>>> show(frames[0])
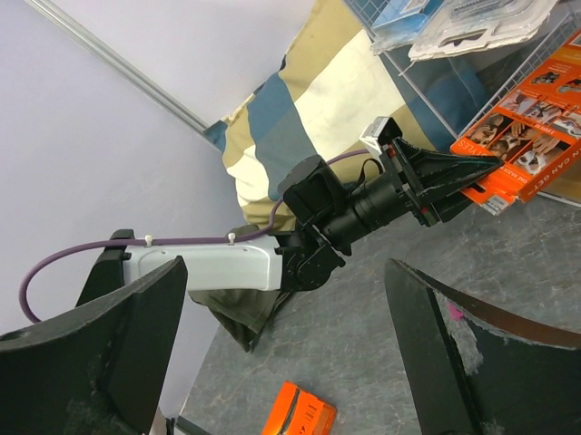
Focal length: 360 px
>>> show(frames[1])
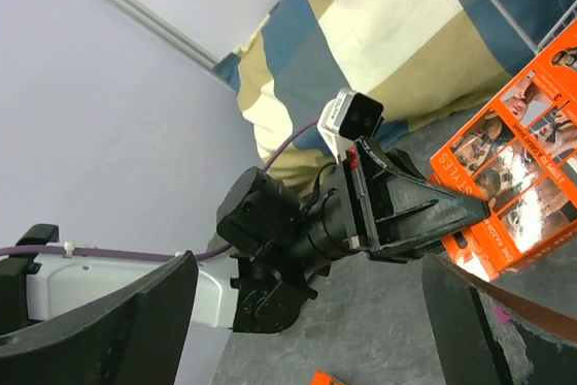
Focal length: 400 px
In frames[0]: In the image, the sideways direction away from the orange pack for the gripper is left.
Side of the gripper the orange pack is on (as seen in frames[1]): right
